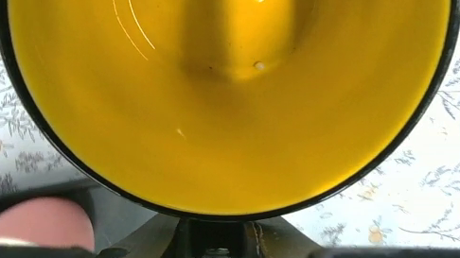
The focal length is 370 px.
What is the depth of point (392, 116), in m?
0.083
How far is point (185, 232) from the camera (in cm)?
9.2
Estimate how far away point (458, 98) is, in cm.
34.4
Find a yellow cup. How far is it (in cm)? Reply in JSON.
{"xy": [226, 64], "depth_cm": 15.1}
